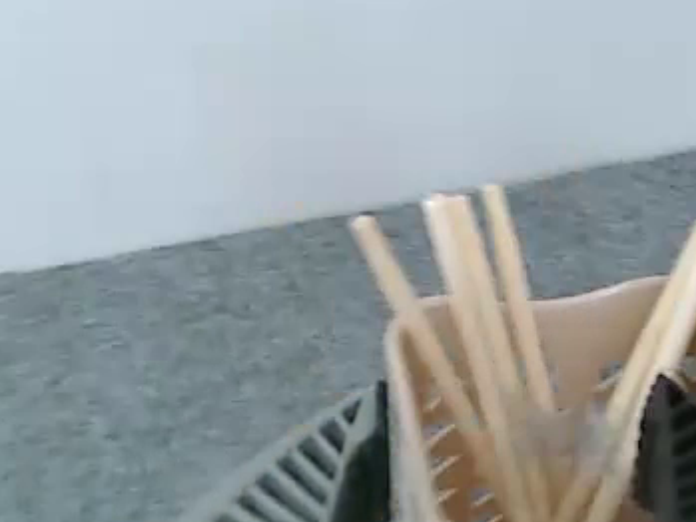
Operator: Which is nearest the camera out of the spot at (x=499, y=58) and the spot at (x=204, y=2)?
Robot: The spot at (x=204, y=2).
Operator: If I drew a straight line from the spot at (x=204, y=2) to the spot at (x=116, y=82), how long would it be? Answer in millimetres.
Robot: 51 mm.
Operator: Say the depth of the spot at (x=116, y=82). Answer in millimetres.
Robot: 393 mm.
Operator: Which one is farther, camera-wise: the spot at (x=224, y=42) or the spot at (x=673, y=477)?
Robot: The spot at (x=224, y=42).
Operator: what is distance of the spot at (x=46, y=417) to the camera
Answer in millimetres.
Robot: 390 mm.
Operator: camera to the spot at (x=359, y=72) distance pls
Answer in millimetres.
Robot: 422 mm.
